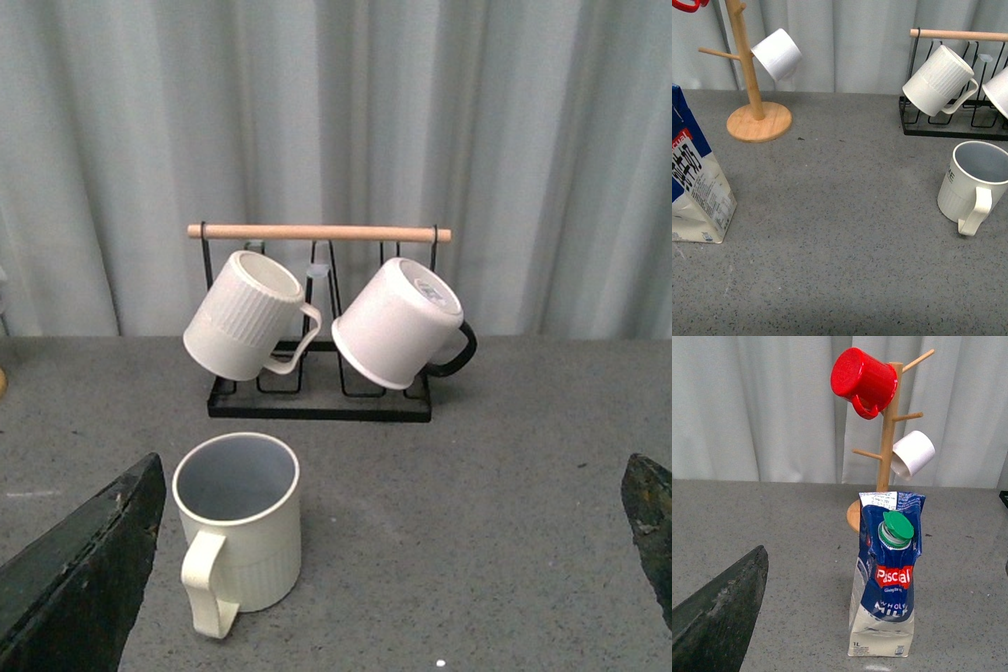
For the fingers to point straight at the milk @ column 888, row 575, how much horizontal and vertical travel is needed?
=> Shift it 1.6 centimetres to the right and 11.3 centimetres down.
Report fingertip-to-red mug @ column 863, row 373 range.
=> Approximately 33.0 centimetres.
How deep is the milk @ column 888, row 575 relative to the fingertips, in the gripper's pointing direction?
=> 10.7 centimetres more.
